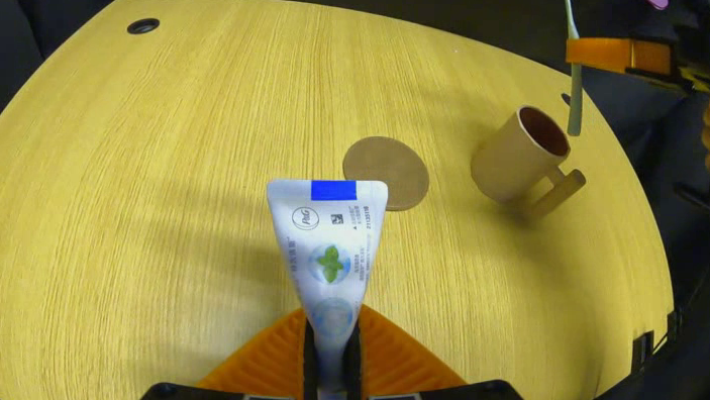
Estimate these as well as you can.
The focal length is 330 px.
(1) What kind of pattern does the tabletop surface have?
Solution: The tabletop has a streaky wood grain pattern.
(2) Can you tell if the point at <126, 371> is closer to the camera than the beige cup seen at <522, 154>?
Solution: Yes
(3) Give me the range from the camera to the round brown coaster seen at <386, 172>. [cm]
Solution: Approximately 32 cm
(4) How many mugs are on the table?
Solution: There is one mug on the table.
(5) Tell me how far into the scene the white toothpaste tube seen at <327, 244> sits, measured from the camera. [cm]
Solution: Approximately 11 cm
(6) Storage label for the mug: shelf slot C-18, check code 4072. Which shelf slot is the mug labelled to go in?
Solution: The mug is labelled to go in shelf slot C-18.
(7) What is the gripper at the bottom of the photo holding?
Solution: A white tube
(8) depth of the wooden desktop seen at <145, 195>
[cm]
Solution: Approximately 24 cm
